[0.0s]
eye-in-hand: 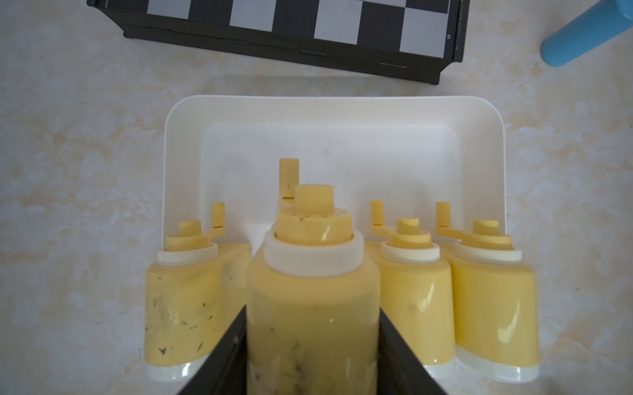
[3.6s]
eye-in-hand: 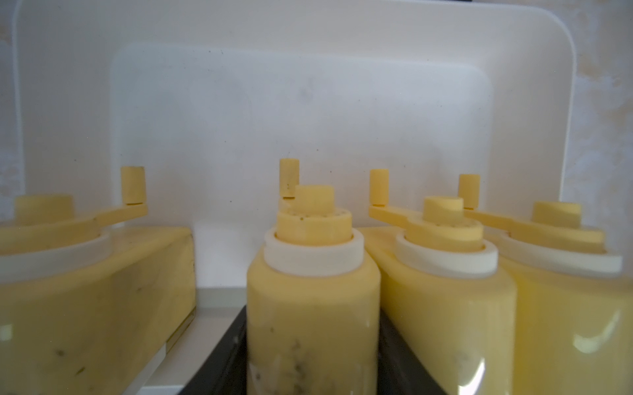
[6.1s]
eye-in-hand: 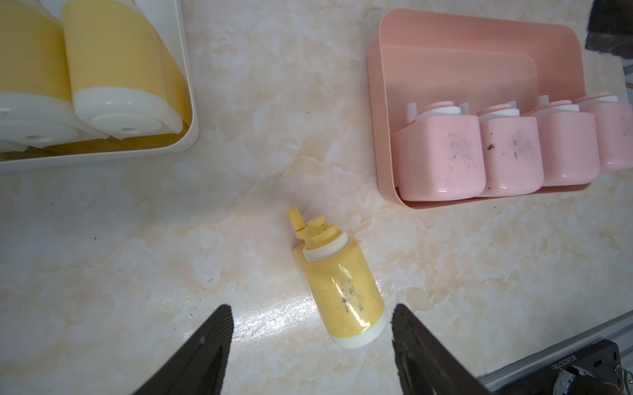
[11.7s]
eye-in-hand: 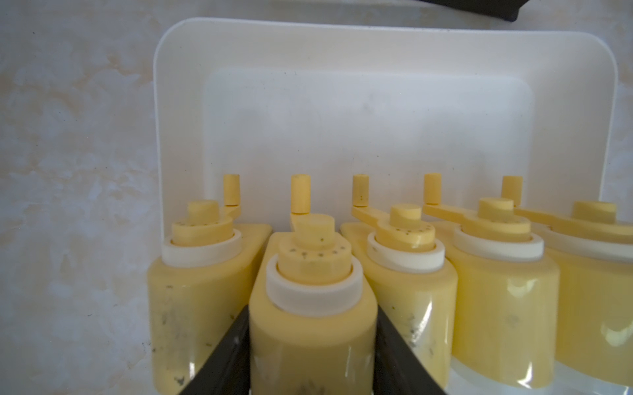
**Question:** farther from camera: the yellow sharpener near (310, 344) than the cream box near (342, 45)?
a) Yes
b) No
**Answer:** b

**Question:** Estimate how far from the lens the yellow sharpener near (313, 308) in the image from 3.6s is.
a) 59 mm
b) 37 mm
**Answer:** a

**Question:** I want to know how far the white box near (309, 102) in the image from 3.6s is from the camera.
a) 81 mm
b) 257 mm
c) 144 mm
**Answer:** c

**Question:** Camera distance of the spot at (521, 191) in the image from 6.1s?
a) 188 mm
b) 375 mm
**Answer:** a

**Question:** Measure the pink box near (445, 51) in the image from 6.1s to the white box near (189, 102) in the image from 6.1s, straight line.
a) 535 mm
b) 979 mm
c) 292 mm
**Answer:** c

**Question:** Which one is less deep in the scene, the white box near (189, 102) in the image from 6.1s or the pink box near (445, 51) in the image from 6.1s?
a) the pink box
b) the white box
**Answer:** b

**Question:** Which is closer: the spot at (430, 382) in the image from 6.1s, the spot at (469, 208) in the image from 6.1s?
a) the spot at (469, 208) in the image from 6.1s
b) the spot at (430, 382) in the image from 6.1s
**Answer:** b

